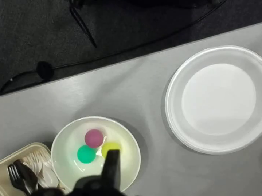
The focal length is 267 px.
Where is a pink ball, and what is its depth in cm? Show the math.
Position in the image: (94, 138)
Edges: (90, 147), (99, 129)
Size in the image = √((99 − 90)² + (147 − 129)²) = 20 px
Actual size ≈ 4.1 cm
Depth = focal length × actual size ÷ size in the image = 267 × 4.1 ÷ 20 = 54.7 cm
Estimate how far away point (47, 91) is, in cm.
56.2
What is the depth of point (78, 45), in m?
1.292
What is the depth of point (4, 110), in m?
0.575
